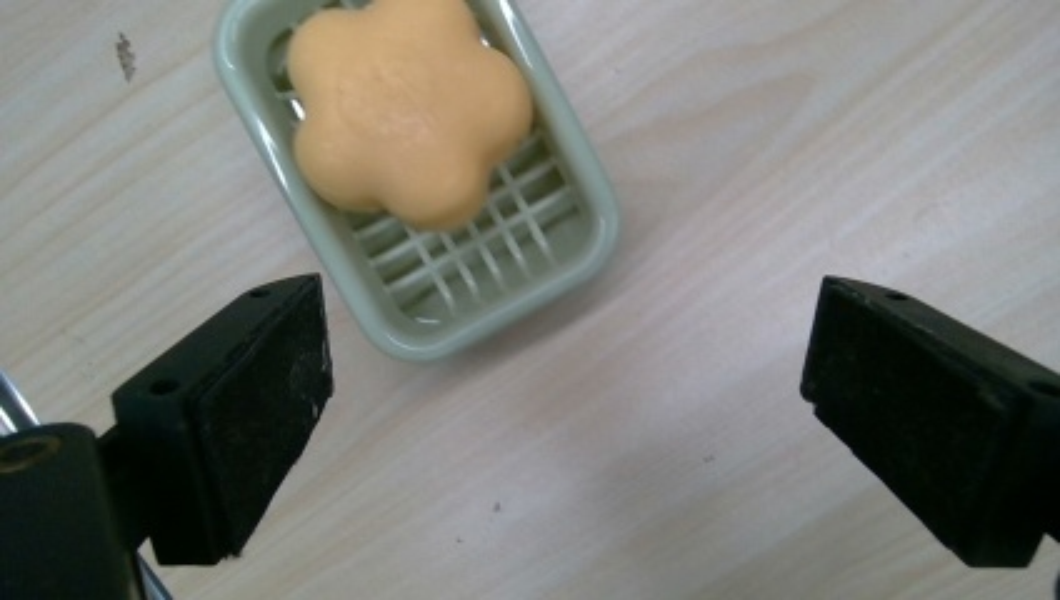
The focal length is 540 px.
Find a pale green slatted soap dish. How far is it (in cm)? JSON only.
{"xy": [436, 288], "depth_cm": 17.8}
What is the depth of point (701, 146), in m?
0.183
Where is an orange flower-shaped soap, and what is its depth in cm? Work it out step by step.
Position in the image: (418, 106)
Edge pixels: (306, 115), (531, 115)
Apparent span = 531 - 306 = 225 px
Real span: about 5.9 cm
Depth = focal length * real span / apparent span = 540 * 5.9 / 225 = 14.2 cm
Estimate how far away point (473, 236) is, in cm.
18.0
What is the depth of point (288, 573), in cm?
20.6
